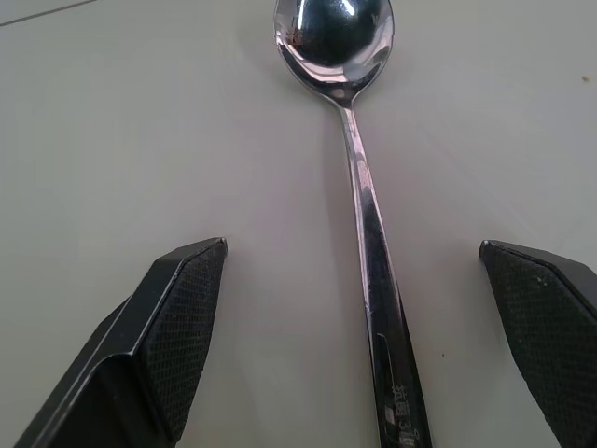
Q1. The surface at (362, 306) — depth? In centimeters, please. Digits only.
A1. 9.7

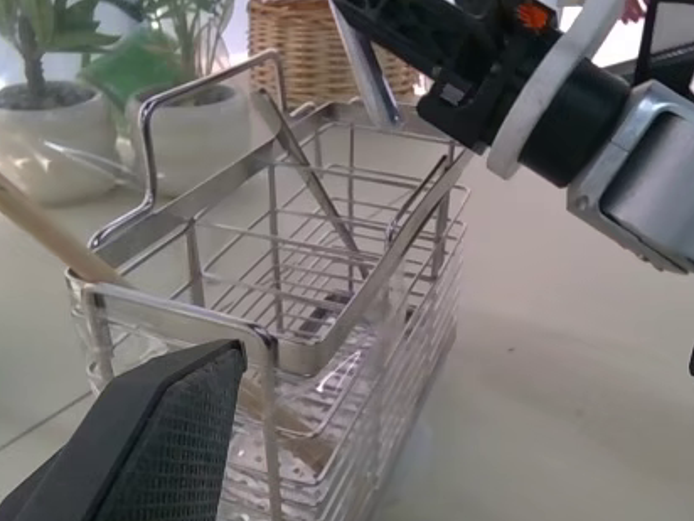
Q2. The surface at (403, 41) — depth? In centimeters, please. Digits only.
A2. 24.2

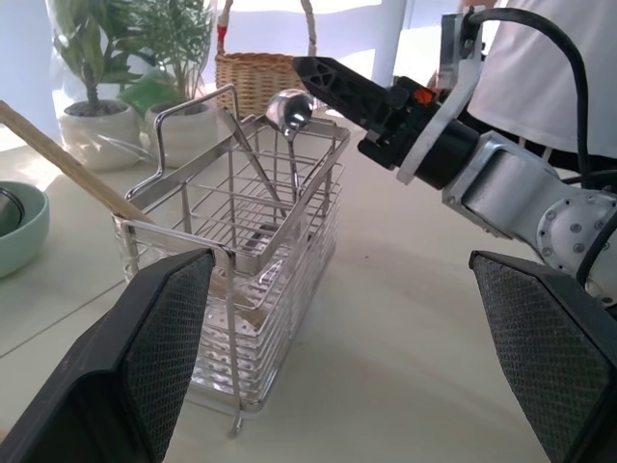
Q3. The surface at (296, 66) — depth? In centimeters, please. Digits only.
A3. 25.2

